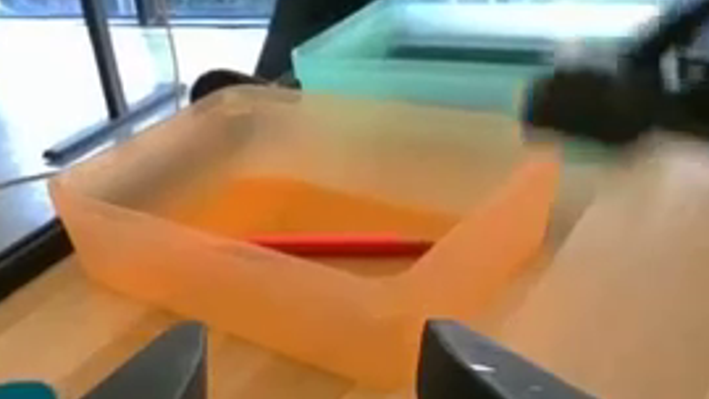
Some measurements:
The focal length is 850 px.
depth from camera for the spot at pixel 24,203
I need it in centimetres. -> About 279.9 cm from the camera.
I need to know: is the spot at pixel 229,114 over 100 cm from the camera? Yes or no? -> no
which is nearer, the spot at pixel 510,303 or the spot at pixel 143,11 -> The closer one is the spot at pixel 510,303.
